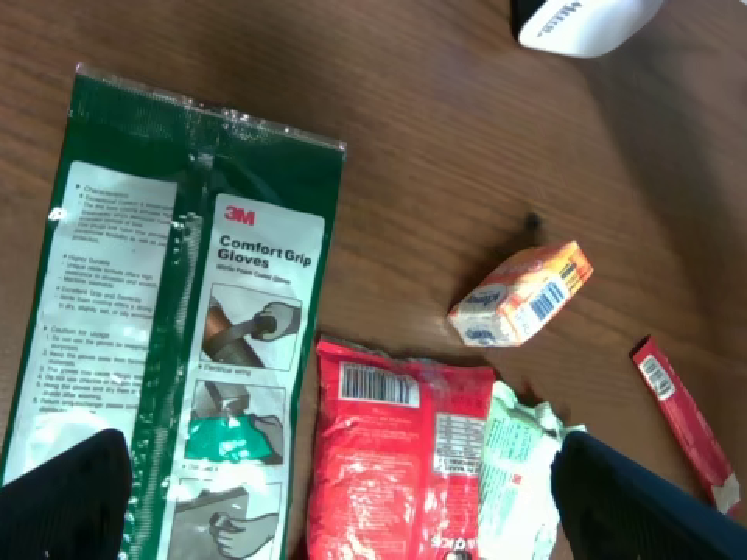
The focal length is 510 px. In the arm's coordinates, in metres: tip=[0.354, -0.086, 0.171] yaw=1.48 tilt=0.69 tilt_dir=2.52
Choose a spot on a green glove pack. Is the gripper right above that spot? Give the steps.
Green glove pack: at (195, 199)
Where the gripper would land: (203, 389)
Gap right in the picture ~ -0.008 m
Gap up in the picture ~ 0.094 m
Picture right, in the arm's axes = (cos(yaw), sin(yaw)) = (cos(1.48), sin(1.48)) = (0.091, 0.996)
Picture up, in the arm's axes = (-sin(yaw), cos(yaw)) = (-0.996, 0.091)
Move = gap right * picture right + gap up * picture up = -0.008 * (0.091, 0.996) + 0.094 * (-0.996, 0.091) = (-0.094, 0.001) m
Goal = tip + move = (0.354, -0.086) + (-0.094, 0.001) = (0.260, -0.085) m
Length of the move = sqrt((-0.094)**2 + 0.001**2) = 0.094 m
Lined up (within 0.02 m)? 0.094 >= 0.02, so no
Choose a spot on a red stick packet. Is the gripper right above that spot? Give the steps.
Red stick packet: at (693, 433)
Where the gripper would land: (203, 389)
Gap right in the picture ~ 0.360 m
Gap up in the picture ~ -0.042 m
Picture right, in the arm's axes = (cos(yaw), sin(yaw)) = (cos(1.48), sin(1.48)) = (0.091, 0.996)
Picture up, in the arm's axes = (-sin(yaw), cos(yaw)) = (-0.996, 0.091)
Move = gap right * picture right + gap up * picture up = 0.360 * (0.091, 0.996) + (-0.042) * (-0.996, 0.091) = (0.075, 0.355) m
Goal = tip + move = (0.354, -0.086) + (0.075, 0.355) = (0.429, 0.269) m
Length of the move = sqrt(0.075**2 + 0.355**2) = 0.363 m
Lined up (within 0.02 m)? 0.363 >= 0.02, so no
